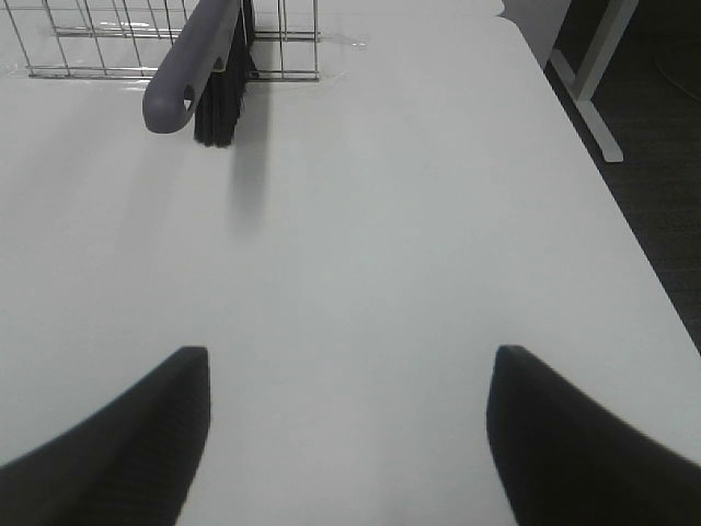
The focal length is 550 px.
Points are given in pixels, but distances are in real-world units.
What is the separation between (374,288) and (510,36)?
419 millimetres

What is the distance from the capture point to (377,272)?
17.12 inches

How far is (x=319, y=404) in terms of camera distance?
14.34 inches

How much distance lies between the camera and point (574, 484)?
83 millimetres

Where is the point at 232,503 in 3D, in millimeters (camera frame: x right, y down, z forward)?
(-69, 153, 325)

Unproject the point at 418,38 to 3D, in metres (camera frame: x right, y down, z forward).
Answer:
(0.081, -0.244, 0.655)

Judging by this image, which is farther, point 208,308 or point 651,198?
point 651,198

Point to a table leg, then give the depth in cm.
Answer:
(593, 78), 149.3 cm

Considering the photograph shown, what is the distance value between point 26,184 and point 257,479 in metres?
0.321

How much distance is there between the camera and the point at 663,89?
1.703 meters

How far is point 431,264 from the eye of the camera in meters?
0.443

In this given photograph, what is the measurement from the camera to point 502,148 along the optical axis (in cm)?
54.1

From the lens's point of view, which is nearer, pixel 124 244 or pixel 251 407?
pixel 251 407

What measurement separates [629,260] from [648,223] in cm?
100.9

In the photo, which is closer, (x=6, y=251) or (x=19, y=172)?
(x=6, y=251)

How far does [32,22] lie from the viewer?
0.625 m

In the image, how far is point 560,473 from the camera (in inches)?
3.47

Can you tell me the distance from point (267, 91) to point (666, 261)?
1.085 m
